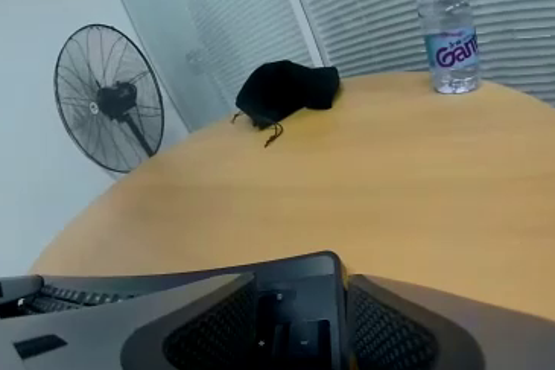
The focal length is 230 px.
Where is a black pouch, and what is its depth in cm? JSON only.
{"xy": [285, 90], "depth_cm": 43.2}
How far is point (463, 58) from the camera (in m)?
0.248
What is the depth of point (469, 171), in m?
0.155
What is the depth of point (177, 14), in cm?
81.3
